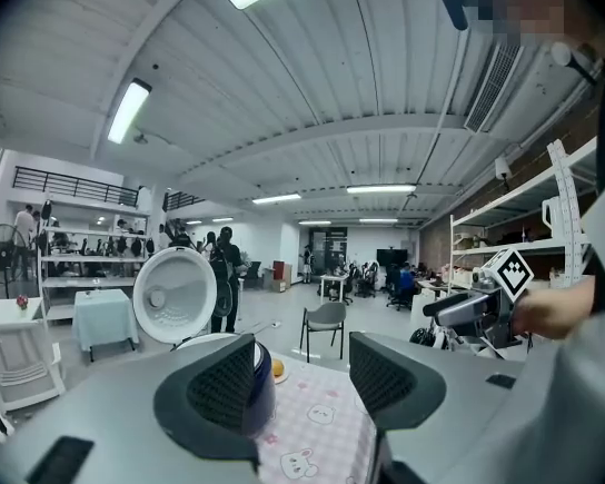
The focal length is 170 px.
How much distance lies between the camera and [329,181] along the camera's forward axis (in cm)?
365.0

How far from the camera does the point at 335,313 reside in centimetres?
178.5

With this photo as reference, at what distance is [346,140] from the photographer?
88.24 inches

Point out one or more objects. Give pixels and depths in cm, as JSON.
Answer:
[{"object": "cooker", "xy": [259, 389], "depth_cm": 28.0}]

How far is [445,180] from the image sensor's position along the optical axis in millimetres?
2879

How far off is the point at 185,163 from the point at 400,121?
355.9 cm

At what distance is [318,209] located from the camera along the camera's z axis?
4.979 metres

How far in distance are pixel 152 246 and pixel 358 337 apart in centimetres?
355.9

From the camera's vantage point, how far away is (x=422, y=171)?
106.79 inches

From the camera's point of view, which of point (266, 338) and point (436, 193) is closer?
point (266, 338)

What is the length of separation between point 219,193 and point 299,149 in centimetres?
266.6

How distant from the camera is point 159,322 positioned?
12.90 inches

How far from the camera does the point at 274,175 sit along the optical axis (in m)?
3.399

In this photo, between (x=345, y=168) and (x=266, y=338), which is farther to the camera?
(x=345, y=168)

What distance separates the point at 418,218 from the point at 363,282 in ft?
8.099

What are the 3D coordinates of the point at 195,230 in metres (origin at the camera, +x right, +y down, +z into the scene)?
(-3.213, -0.367, 4.548)

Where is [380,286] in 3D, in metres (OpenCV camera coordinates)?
(2.293, 1.282, 4.543)

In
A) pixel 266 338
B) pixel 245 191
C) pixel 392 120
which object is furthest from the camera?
pixel 245 191
